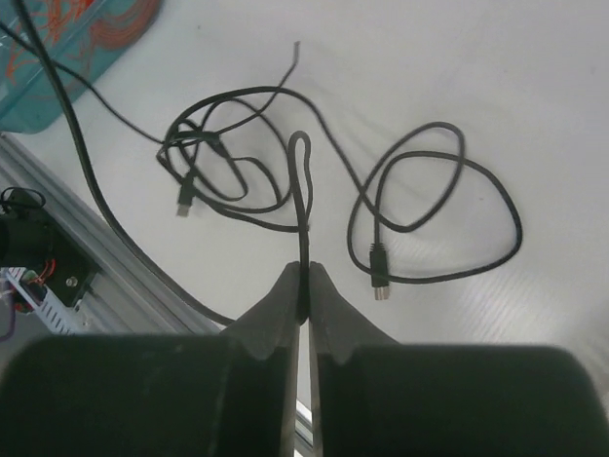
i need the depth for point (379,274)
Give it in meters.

about 0.353 meters

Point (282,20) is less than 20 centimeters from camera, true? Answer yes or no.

no

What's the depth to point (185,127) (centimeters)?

about 45.3 centimeters

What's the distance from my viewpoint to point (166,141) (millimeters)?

about 448 millimeters

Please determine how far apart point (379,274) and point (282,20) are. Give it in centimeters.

about 30.0 centimeters

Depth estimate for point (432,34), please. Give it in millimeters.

about 366 millimeters

